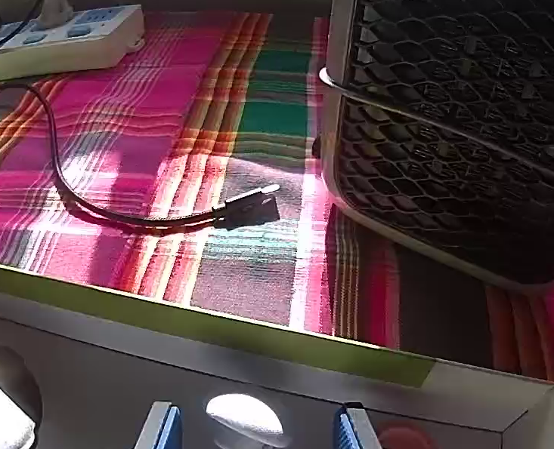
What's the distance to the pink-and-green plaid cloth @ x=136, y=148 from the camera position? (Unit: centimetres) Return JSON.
{"result_cm": 23.2}
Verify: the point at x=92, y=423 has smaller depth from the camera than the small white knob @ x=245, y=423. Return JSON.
{"result": false}
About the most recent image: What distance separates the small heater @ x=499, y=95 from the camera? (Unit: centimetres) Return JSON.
{"result_cm": 12.3}
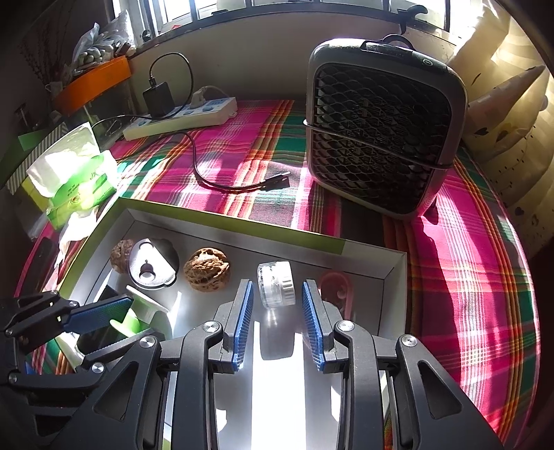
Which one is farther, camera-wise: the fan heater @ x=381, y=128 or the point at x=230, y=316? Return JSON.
{"result": "fan heater @ x=381, y=128"}
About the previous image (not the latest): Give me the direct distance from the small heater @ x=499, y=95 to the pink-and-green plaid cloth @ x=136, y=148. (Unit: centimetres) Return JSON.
{"result_cm": 17.6}
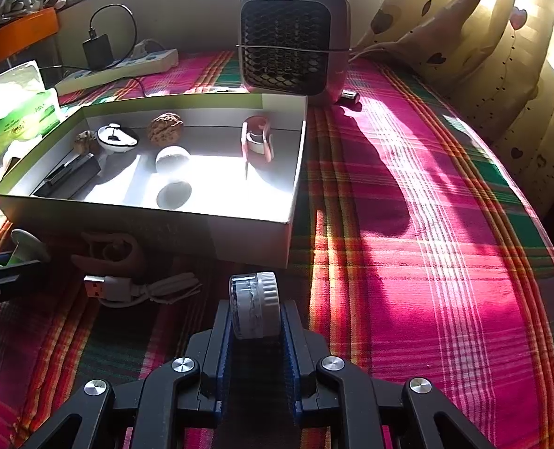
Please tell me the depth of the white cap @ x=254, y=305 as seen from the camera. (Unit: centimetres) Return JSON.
{"result_cm": 10.4}
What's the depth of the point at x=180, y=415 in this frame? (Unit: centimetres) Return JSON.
{"result_cm": 6.0}
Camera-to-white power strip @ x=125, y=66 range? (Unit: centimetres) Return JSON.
{"result_cm": 39.0}
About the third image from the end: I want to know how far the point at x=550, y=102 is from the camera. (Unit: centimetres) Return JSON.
{"result_cm": 11.4}
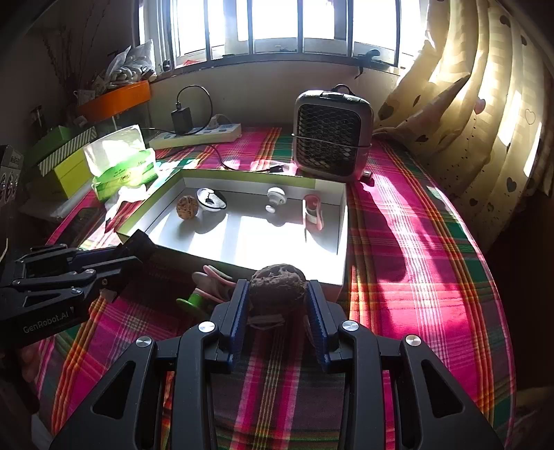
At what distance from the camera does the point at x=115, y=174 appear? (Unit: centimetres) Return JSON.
{"result_cm": 31.7}
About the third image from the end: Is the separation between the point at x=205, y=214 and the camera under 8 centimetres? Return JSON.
{"result": false}
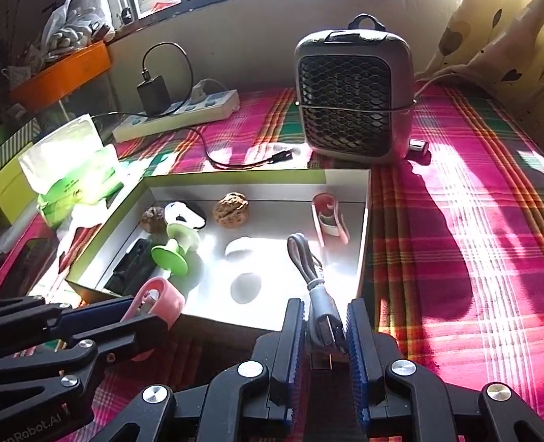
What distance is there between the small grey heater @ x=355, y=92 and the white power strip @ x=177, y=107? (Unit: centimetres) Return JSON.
{"result_cm": 34.4}
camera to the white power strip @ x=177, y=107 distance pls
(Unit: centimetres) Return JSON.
{"result_cm": 49.2}
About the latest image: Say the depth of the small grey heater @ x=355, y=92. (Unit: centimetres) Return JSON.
{"result_cm": 25.2}
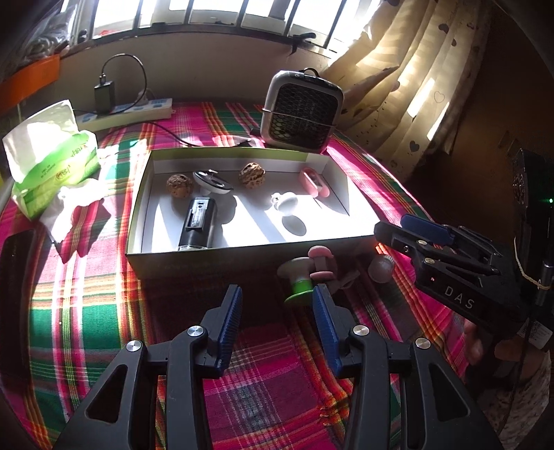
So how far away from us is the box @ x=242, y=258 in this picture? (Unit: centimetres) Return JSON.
{"result_cm": 15.7}
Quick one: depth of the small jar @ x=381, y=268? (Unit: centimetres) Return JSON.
{"result_cm": 19.1}
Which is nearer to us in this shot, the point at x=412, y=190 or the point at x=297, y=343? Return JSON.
{"result": "point at x=297, y=343"}
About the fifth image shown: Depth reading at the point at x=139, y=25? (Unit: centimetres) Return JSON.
{"result_cm": 57.8}
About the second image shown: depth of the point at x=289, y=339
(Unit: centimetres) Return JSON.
{"result_cm": 11.5}
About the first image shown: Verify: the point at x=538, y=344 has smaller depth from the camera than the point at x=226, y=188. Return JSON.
{"result": true}
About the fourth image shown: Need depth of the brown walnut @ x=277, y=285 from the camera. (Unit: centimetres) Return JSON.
{"result_cm": 10.4}
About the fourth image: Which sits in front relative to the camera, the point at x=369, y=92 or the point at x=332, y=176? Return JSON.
{"result": "point at x=332, y=176"}
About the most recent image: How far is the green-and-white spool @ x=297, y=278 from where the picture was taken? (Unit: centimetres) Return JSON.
{"result_cm": 15.6}
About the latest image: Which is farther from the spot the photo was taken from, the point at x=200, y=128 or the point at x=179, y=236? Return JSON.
{"result": "point at x=200, y=128"}
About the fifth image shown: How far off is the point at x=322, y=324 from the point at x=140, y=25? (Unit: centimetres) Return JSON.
{"result_cm": 75.8}
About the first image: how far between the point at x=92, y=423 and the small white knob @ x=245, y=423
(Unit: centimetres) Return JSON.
{"result_cm": 5.6}
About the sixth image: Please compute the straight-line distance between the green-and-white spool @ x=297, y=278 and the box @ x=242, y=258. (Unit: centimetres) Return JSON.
{"result_cm": 4.4}
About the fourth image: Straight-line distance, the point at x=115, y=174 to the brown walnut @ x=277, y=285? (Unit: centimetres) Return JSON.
{"result_cm": 40.2}
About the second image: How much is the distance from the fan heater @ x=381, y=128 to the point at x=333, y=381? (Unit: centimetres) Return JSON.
{"result_cm": 15.4}
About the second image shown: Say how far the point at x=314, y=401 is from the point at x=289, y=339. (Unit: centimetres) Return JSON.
{"result_cm": 4.2}
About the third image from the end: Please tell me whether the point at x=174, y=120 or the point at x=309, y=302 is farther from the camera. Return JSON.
{"result": "point at x=174, y=120"}
